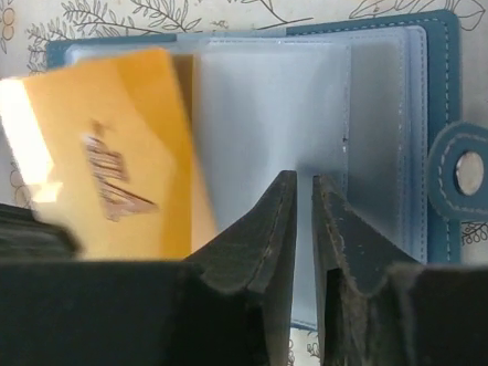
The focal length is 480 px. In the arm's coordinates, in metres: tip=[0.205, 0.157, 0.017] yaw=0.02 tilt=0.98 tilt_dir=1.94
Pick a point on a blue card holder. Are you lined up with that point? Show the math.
Blue card holder: pixel (483, 200)
Going straight down, the gripper lands at: (312, 183)
Gap right in the image ≈ 0.052 m
Gap up in the image ≈ -0.003 m
Image right, in the arm's axes = (cos(yaw), sin(yaw)) = (cos(0.02), sin(0.02)) = (1.000, 0.020)
Image up, in the arm's axes = (-sin(yaw), cos(yaw)) = (-0.020, 1.000)
Move = gap right · image right + gap up · image up = 0.052 · (1.000, 0.020) + (-0.003) · (-0.020, 1.000) = (0.052, -0.002) m
Goal = tip + move = (0.205, 0.157) + (0.052, -0.002) = (0.257, 0.155) m
Distance to move = √(0.052² + (-0.002)²) = 0.052 m
Lined up (within 0.02 m)? 0.052 ≥ 0.02, so no
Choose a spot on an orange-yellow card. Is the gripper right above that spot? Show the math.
Orange-yellow card: pixel (96, 114)
Going straight down, the gripper lands at: (312, 183)
Gap right in the image ≈ -0.059 m
Gap up in the image ≈ 0.022 m
Image right, in the arm's axes = (cos(yaw), sin(yaw)) = (cos(0.02), sin(0.02)) = (1.000, 0.020)
Image up, in the arm's axes = (-sin(yaw), cos(yaw)) = (-0.020, 1.000)
Move = gap right · image right + gap up · image up = -0.059 · (1.000, 0.020) + 0.022 · (-0.020, 1.000) = (-0.059, 0.021) m
Goal = tip + move = (0.205, 0.157) + (-0.059, 0.021) = (0.146, 0.178) m
Distance to move = √((-0.059)² + 0.021²) = 0.063 m
Lined up (within 0.02 m)? 0.063 ≥ 0.02, so no
